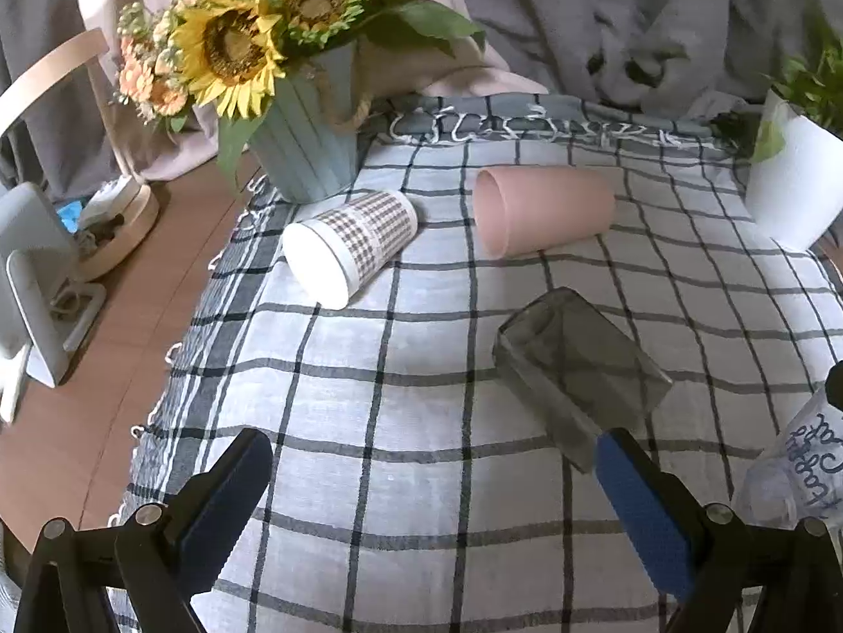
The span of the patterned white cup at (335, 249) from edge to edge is 5.9 cm.
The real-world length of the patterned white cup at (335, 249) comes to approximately 10.8 cm.
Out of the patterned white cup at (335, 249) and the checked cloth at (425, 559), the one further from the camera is the patterned white cup.
